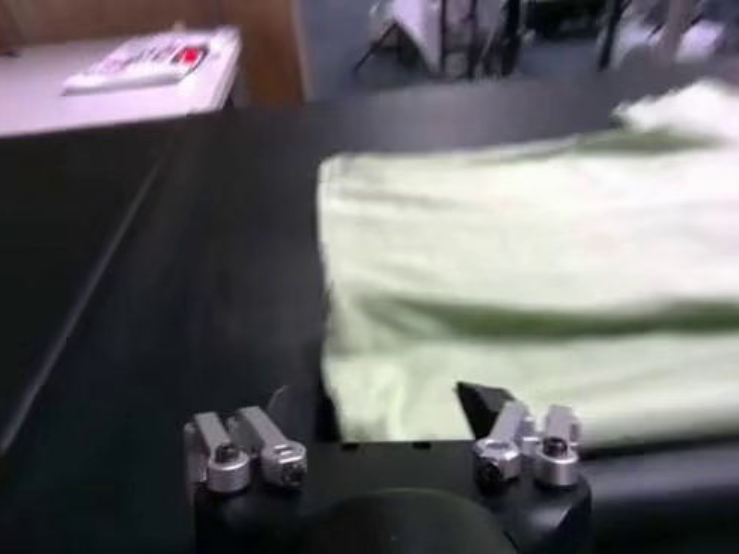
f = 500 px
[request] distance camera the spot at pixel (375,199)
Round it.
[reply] Roughly 0.45 metres.
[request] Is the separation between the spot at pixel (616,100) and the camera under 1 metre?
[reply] Yep.
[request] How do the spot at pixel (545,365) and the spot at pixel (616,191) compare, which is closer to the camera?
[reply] The closer one is the spot at pixel (545,365).
